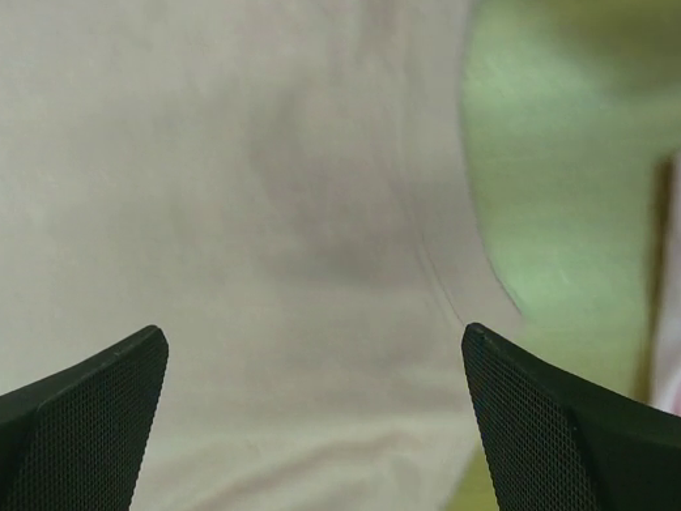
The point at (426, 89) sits 200 millimeters from the camera.
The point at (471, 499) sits 247 millimeters from the camera.
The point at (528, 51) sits 193 millimeters from the camera.
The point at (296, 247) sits 221 millimeters from the camera.
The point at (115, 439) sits 113 millimeters from the camera.
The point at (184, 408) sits 247 millimeters from the camera.
